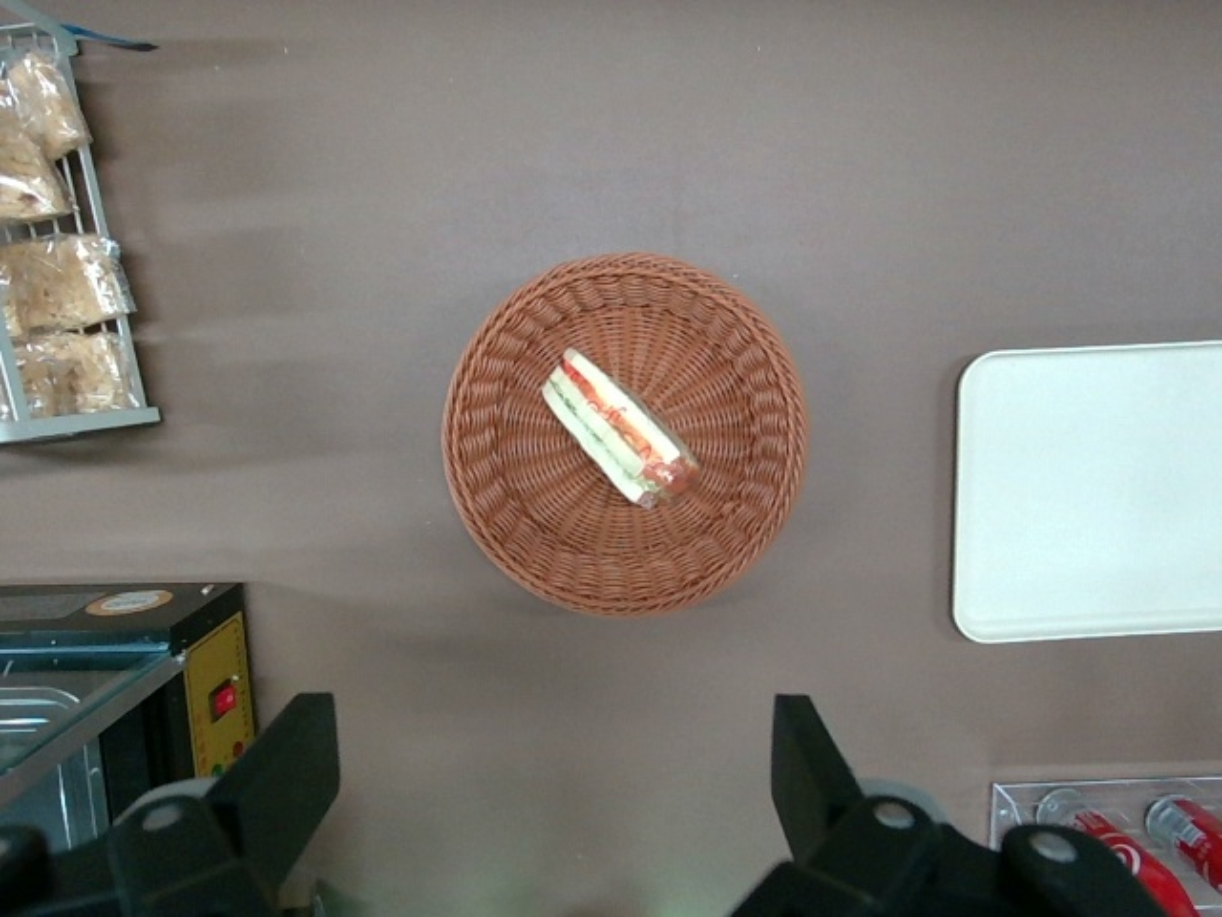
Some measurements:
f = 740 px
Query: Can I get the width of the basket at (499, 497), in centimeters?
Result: Close to 27.7 cm.
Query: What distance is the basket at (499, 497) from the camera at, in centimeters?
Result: Roughly 59.4 cm from the viewpoint.
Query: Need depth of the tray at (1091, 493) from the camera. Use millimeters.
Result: Depth: 634 mm.
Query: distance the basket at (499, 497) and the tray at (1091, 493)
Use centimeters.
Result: They're about 50.4 cm apart.
